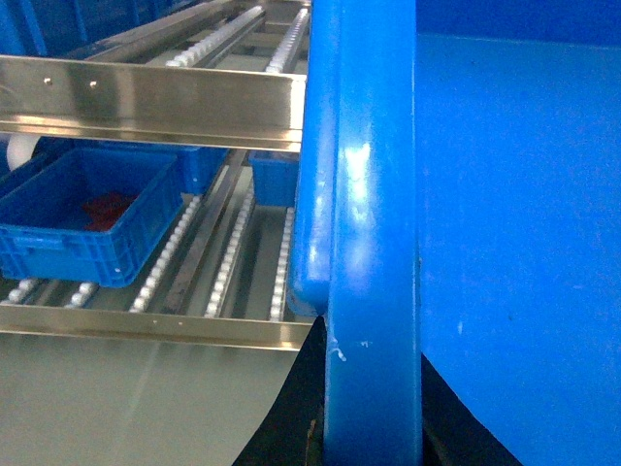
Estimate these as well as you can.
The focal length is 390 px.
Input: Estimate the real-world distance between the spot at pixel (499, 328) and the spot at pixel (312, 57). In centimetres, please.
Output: Around 19.8 cm.
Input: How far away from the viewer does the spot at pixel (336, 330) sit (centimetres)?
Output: Around 6.5 cm.
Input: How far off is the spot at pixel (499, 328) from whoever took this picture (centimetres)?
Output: Around 22.3 cm.
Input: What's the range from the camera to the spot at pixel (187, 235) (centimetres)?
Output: Around 120.8 cm.
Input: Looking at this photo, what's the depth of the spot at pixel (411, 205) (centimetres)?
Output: Around 7.0 cm.
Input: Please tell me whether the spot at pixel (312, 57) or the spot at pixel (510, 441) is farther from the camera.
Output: The spot at pixel (510, 441).
